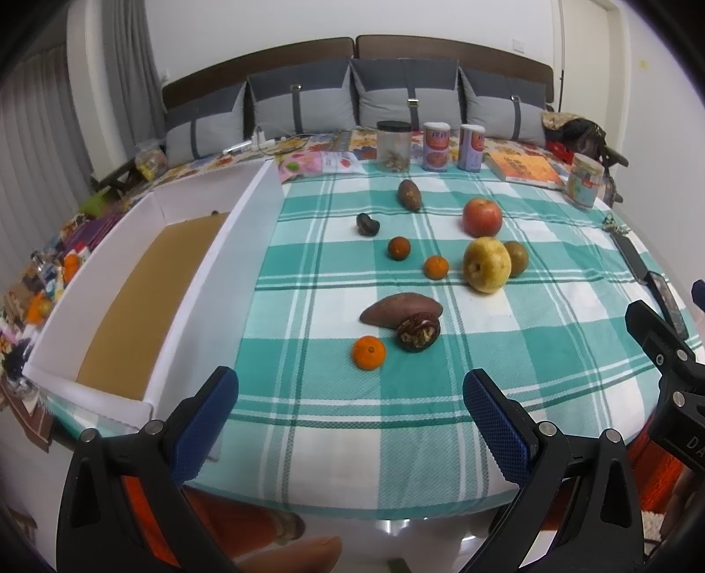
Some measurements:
farther from camera: point <137, 149> than the checked cloth at <551, 353>?
Answer:
yes
Estimate the distance between the camera and point <350, 315>.
Answer:
0.314 m
Is it the brown split fruit at <419, 332> or point <508, 428> that's closer to the camera?
Answer:
point <508, 428>
Tell me the distance from the viewpoint to point <465, 496>.
Answer:
0.165 m
What is the distance between the camera and point <440, 290>?
Answer:
0.329 m
